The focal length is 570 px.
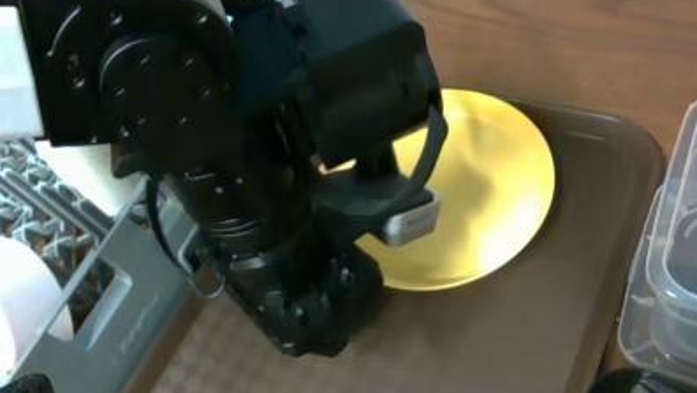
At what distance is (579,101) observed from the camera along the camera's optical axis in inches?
18.55

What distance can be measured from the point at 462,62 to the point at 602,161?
163mm

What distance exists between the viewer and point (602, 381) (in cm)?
34.2

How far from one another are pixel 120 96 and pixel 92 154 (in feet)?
1.019

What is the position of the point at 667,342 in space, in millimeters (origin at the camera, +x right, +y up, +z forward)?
(191, -88, 342)

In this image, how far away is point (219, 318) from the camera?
448mm

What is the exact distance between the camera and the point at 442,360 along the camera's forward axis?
0.382 m

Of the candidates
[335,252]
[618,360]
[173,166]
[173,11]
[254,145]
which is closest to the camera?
[173,11]

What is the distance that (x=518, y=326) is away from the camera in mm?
381

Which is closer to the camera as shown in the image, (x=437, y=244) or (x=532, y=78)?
(x=437, y=244)

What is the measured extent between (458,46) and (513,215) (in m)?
0.201

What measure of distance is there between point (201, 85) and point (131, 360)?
32.3cm

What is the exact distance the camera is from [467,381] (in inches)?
14.55

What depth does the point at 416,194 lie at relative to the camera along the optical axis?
1.039 ft

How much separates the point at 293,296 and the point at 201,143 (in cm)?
11.7

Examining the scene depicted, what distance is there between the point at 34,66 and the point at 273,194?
11.3 cm

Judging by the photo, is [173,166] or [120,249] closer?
[173,166]

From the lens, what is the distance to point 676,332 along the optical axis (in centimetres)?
32.1

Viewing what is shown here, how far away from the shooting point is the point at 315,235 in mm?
291

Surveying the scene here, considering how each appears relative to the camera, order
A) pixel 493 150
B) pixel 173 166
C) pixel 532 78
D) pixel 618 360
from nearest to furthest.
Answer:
pixel 173 166 < pixel 618 360 < pixel 493 150 < pixel 532 78

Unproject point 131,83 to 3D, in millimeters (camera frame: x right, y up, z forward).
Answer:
(-67, 34, 174)

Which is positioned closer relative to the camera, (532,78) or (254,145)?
(254,145)

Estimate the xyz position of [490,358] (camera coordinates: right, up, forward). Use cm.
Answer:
(9.3, -10.6, 37.3)
